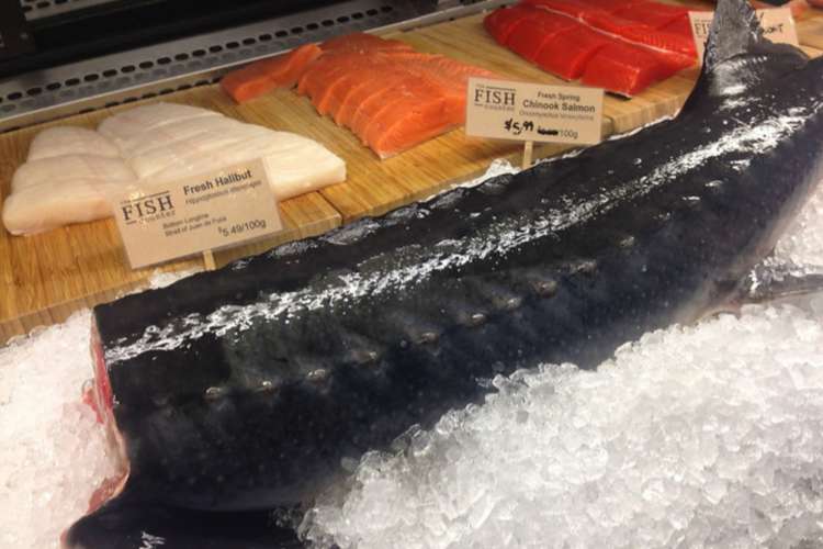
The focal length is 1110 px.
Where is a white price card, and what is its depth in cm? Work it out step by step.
Location: (195, 213)
Edges: (121, 231), (272, 195)
Size in the image = sqrt((272 - 121)^2 + (231 - 195)^2) = 155 px
True size ≈ 11.3 cm
Distance from the camera = focal length * true size / size in the image = 1110 * 11.3 / 155 = 80.9 cm
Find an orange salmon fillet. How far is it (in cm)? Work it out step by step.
Location: (369, 88)
Edges: (228, 75), (492, 77)
Size in the image = sqrt((492 - 228)^2 + (77 - 75)^2) = 264 px
True size ≈ 24.8 cm
Distance from the camera = focal length * true size / size in the image = 1110 * 24.8 / 264 = 104.3 cm
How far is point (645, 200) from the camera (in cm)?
74.9
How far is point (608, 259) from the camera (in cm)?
72.3
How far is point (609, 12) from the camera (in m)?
1.184
